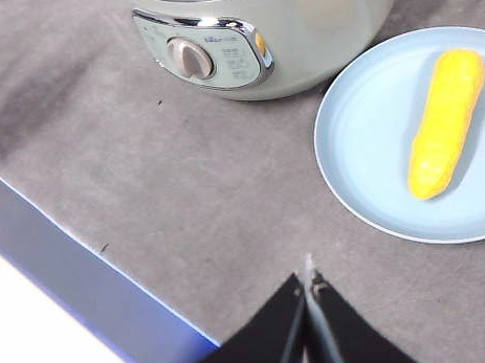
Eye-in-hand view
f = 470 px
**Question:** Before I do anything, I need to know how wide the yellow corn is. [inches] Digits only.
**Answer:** 1.3

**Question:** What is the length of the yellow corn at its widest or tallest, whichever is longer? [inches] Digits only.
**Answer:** 4.9

